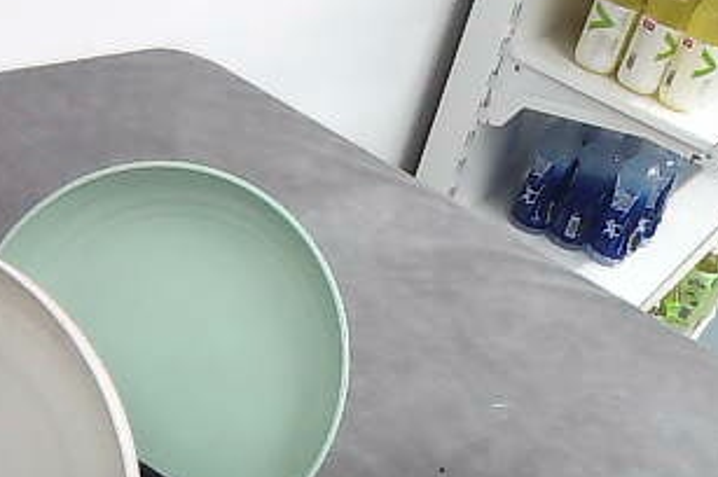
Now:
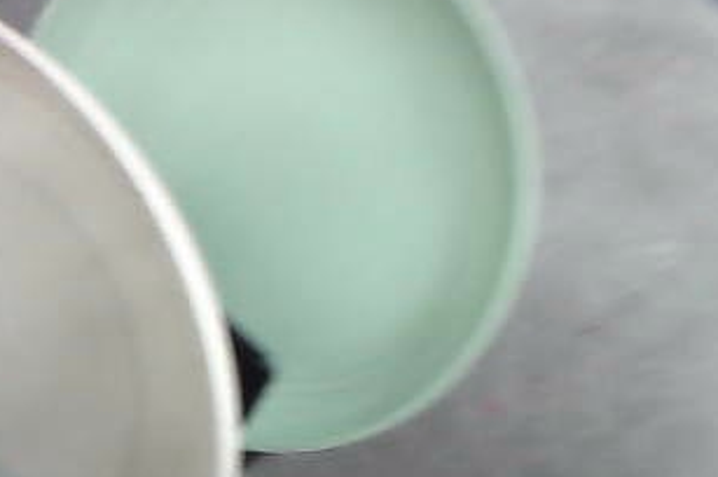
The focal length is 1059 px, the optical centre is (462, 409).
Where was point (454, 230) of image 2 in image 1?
[298, 374]
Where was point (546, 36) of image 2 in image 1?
[382, 267]
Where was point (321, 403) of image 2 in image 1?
out of view
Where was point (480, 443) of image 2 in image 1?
out of view
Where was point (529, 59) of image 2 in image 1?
[371, 285]
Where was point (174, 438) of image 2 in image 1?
out of view
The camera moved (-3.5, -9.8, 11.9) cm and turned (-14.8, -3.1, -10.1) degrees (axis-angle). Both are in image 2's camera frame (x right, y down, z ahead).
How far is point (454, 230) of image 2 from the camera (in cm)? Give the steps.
Match in image 1: (298, 374)
Lens distortion: small
With the camera's turn undone = (298, 374) rotated by (14.8, 3.1, 10.1) degrees = (384, 69)
Disparity in y = 69 - 230 = -161 px
Pixels from centre = 69 - 409 = -340 px
Depth = (focal length * move down - pixels from centre * move ahead) / disparity = (1059 * (-9.8) - (-340) * 11.9) / (-161) = (-10378.2 - (-4046)) / (-161) = -6332.2 / (-161) = 39.3 cm
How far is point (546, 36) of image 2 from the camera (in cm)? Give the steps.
Match in image 1: (382, 267)
Lens distortion: small
With the camera's turn undone = (382, 267) rotated by (14.8, 3.1, 10.1) degrees = (489, -34)
Disparity in y = -34 - 36 = -70 px
Pixels from centre = -34 - 409 = -443 px
Depth = (focal length * move down - pixels from centre * move ahead) / disparity = (1059 * (-9.8) - (-443) * 11.9) / (-70) = (-10378.2 - (-5271.7)) / (-70) = -5106.5 / (-70) = 73.0 cm
